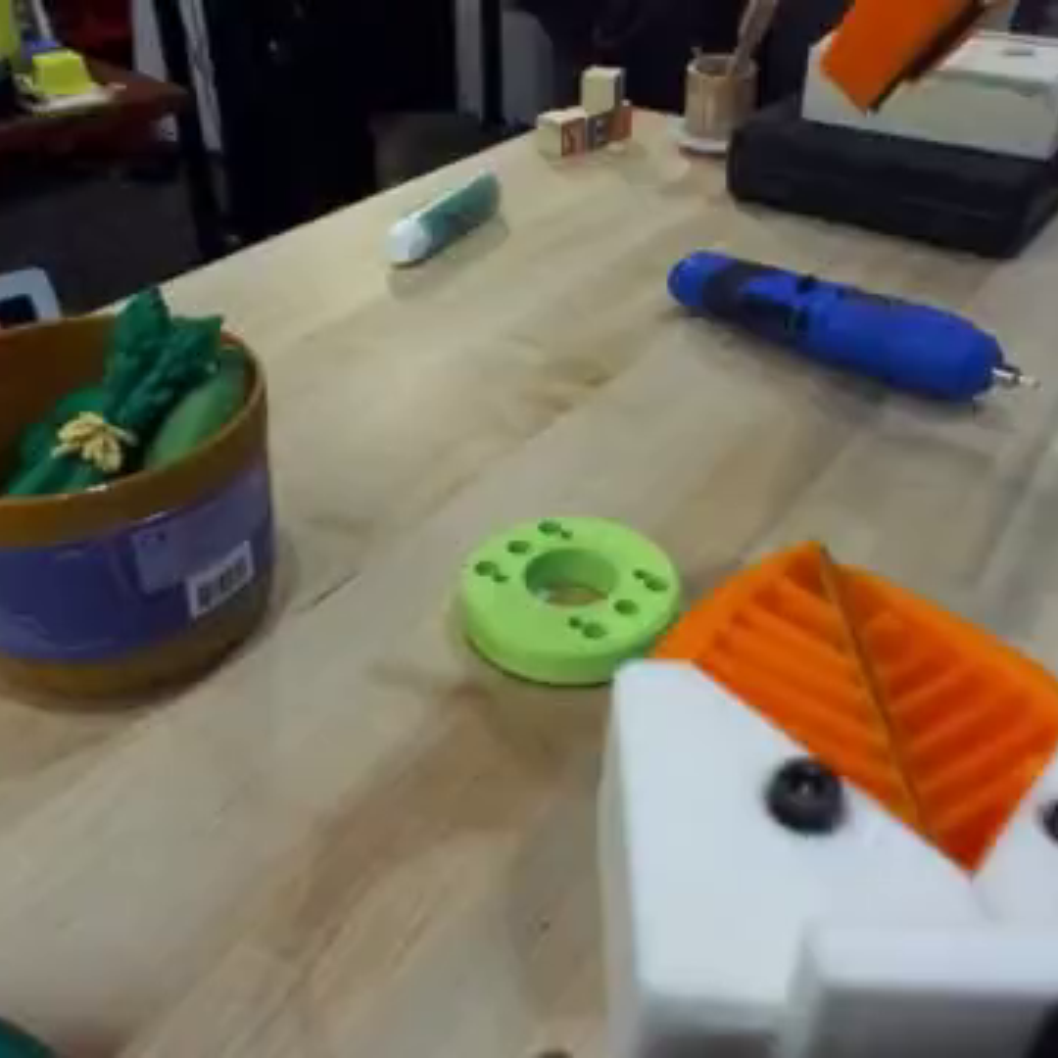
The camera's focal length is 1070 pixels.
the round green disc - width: 3.3 inches
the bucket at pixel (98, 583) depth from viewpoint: 14.1 inches
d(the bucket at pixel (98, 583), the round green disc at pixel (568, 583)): 7.2 inches
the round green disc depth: 17.8 inches
